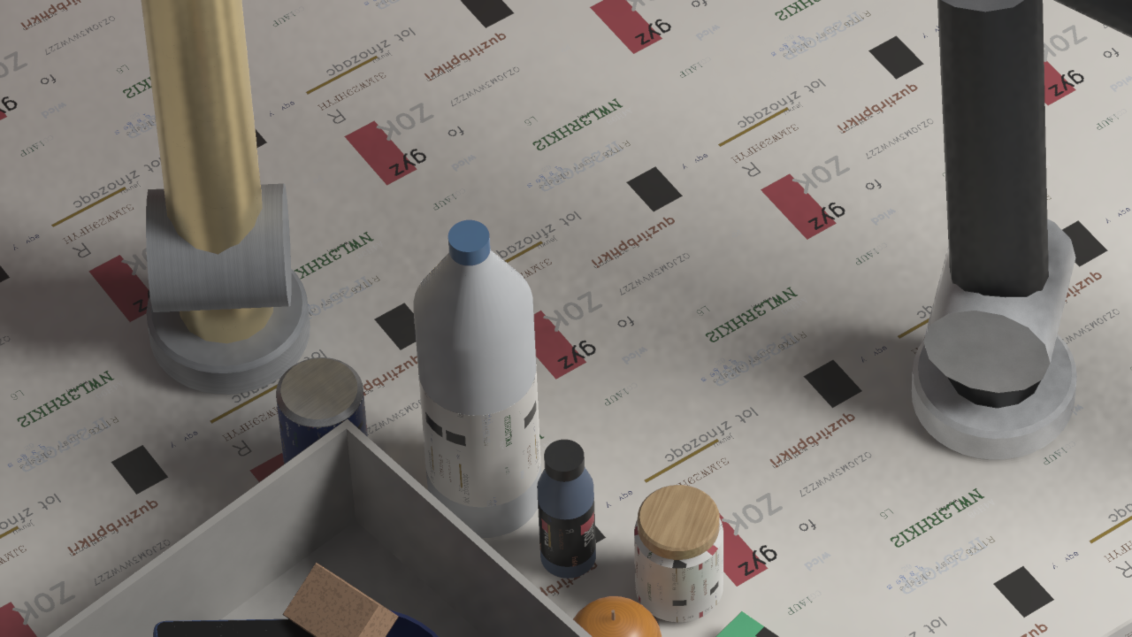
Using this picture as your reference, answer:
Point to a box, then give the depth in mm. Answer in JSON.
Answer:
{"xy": [337, 608], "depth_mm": 3541}

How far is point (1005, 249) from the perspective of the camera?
11.790 ft

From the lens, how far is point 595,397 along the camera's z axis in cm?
380.2

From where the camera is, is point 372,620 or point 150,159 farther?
point 150,159

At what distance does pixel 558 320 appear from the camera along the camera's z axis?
3.850 metres

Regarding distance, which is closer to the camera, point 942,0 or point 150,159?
point 942,0

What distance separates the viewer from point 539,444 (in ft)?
12.107

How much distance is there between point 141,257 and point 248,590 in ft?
1.157

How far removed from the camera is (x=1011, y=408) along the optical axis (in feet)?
12.275

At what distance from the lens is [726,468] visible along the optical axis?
3.756 metres

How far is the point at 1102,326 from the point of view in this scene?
12.577 ft

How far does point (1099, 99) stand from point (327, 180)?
63.5 cm

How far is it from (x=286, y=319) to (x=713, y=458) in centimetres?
35.3

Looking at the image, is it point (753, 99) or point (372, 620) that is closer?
point (372, 620)

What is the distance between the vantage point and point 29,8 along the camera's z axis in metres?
4.071

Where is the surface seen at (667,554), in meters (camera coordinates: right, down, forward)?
(0.075, 0.174, 3.598)

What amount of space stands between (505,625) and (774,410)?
1.026 feet

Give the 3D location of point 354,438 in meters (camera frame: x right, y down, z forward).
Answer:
(-0.158, 0.090, 3.638)
